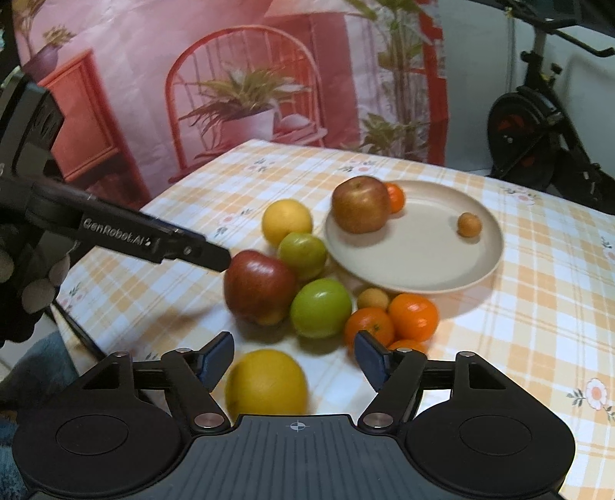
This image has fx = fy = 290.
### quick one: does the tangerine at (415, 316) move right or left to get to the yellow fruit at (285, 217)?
Left

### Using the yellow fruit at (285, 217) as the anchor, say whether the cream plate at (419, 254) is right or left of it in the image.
Right

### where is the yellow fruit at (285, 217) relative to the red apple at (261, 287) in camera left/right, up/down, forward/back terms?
0.6 inches right; 2.6 inches up; 2.8 inches forward

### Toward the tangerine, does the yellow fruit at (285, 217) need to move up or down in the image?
Down

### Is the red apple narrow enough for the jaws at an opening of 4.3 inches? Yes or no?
Yes

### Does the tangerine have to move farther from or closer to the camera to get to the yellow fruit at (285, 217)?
Farther

